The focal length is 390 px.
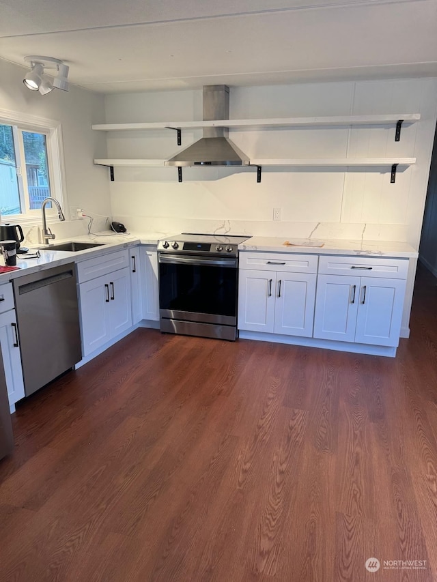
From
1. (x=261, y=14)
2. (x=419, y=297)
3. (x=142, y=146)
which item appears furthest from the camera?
(x=419, y=297)

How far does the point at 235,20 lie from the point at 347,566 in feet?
8.78

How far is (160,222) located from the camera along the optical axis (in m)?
4.24

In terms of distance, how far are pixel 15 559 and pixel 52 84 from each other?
10.9 ft

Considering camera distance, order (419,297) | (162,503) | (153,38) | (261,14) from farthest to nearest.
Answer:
(419,297)
(153,38)
(261,14)
(162,503)

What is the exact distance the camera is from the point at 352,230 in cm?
374

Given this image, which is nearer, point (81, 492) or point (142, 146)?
point (81, 492)

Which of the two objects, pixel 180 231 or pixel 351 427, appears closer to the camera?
pixel 351 427

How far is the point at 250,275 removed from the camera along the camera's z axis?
351 centimetres

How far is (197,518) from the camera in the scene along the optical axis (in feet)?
5.56

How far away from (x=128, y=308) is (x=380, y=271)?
2254 millimetres

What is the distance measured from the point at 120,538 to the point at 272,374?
1.69m

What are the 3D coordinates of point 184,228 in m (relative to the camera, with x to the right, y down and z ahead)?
(-0.37, -0.66, 4.18)

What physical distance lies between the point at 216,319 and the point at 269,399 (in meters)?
1.16

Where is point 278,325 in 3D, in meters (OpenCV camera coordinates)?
(0.55, 0.32, 3.55)

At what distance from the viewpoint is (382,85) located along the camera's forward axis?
11.2ft

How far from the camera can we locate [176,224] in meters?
4.20

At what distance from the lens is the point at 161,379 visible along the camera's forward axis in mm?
2930

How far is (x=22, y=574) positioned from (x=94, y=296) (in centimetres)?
200

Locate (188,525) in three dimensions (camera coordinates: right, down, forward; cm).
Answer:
(-13, 100, 166)

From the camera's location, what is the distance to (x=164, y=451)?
212cm

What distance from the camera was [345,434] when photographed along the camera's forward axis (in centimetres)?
229

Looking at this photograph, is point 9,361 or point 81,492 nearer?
point 81,492
